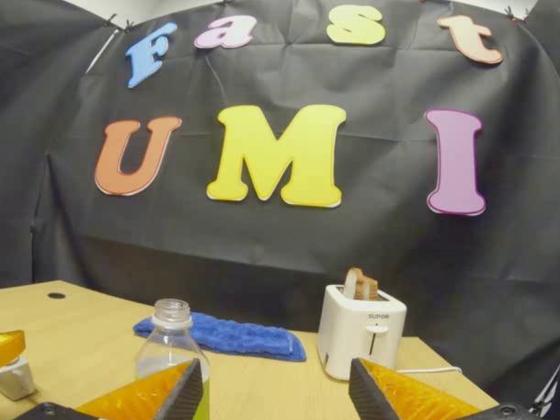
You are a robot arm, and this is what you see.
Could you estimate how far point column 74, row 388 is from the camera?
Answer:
26.1 centimeters
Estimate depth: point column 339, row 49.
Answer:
79.0 centimeters
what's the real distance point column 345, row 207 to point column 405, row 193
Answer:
14.3 centimeters
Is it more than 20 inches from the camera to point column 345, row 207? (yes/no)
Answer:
yes
